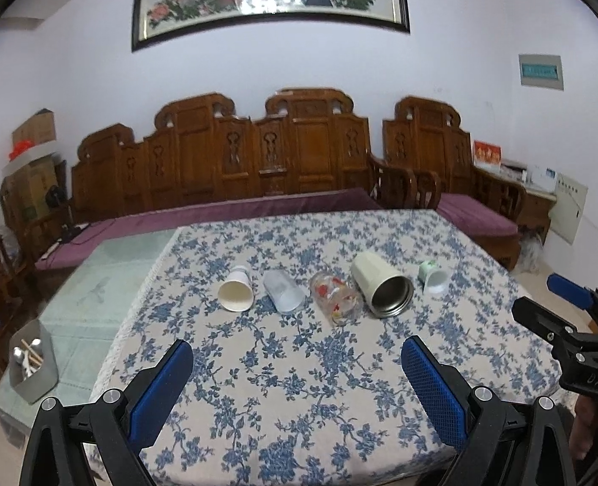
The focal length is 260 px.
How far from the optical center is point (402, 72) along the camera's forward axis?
1.334 meters

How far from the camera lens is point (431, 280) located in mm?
502

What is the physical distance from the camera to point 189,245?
2.452ft

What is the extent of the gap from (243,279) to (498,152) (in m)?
2.046

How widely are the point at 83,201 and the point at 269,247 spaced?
5.434ft

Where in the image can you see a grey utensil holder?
(32,366)

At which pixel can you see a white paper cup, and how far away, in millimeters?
[237, 288], 476 millimeters

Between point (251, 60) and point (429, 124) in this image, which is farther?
point (429, 124)

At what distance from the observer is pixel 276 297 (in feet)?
1.636

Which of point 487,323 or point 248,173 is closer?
point 487,323

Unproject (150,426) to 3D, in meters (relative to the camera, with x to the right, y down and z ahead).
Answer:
(-0.052, 0.062, 0.062)

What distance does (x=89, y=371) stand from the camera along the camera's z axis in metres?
0.329

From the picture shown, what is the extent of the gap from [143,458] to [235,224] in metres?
0.743

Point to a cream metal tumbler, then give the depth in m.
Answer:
[380,281], 0.426 m

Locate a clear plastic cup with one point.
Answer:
(284, 291)

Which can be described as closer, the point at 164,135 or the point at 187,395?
the point at 187,395

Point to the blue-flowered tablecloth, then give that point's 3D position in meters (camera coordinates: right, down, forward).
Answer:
(299,386), at (0.000, 0.208, 0.339)

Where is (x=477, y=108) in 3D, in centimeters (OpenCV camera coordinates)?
(130.8, -103.4, 140.3)

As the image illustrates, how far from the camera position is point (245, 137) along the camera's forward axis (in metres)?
1.430

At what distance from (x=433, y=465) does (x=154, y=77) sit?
204.0cm

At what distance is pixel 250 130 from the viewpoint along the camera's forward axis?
4.668 feet

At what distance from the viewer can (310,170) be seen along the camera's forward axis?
150.3 cm
